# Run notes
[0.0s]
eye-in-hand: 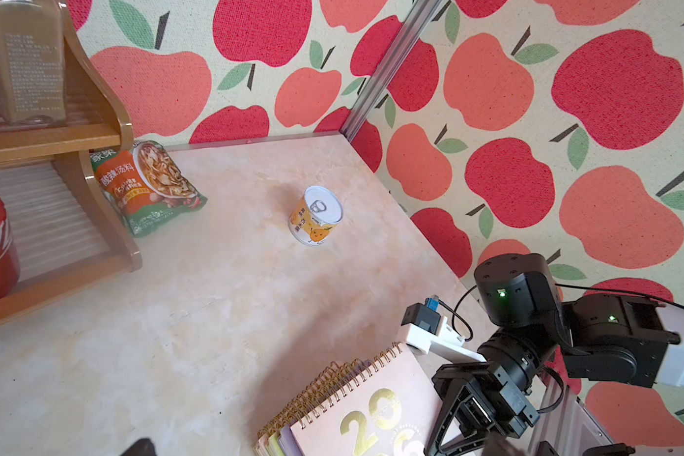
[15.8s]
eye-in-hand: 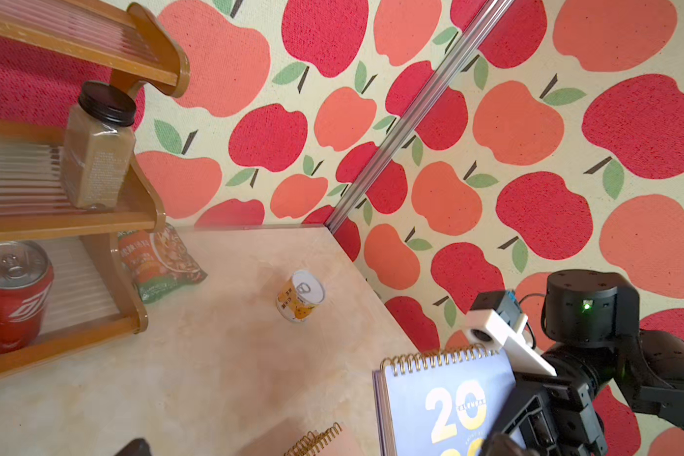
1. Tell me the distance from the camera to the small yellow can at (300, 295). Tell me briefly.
About 59.1 cm from the camera.
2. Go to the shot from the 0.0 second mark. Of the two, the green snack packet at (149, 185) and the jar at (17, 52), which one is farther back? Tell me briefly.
the green snack packet
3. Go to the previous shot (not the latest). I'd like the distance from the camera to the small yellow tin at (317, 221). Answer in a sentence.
It's roughly 52.1 cm from the lens.
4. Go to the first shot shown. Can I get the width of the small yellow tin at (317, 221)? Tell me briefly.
6.6 cm, roughly.
